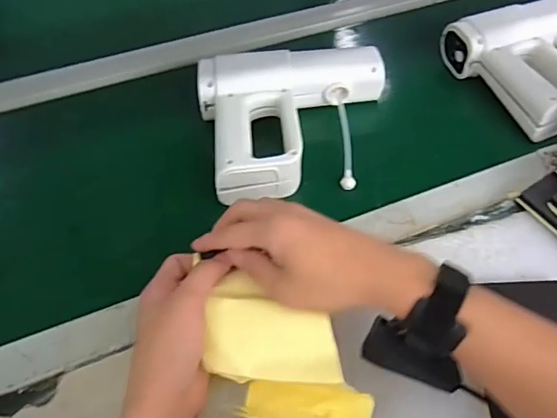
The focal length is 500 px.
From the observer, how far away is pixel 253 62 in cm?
56.6

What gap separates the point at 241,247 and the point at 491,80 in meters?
0.392

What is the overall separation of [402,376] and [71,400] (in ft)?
0.863

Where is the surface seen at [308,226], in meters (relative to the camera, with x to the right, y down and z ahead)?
(0.023, 0.012, 0.362)

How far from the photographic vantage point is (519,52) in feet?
1.916

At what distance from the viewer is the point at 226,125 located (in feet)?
1.739

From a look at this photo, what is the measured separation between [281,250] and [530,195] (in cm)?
28.3

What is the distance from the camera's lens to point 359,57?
57.8cm

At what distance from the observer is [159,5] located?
1.085 m

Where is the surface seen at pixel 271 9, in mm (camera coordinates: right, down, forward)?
(-11, -451, 1122)

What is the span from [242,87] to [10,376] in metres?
0.347

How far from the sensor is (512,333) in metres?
0.301

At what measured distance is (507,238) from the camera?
0.472m

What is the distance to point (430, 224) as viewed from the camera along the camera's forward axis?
484 mm

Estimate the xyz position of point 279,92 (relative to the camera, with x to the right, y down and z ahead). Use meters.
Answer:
(0.003, -0.130, 0.558)

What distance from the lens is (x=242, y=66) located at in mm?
559
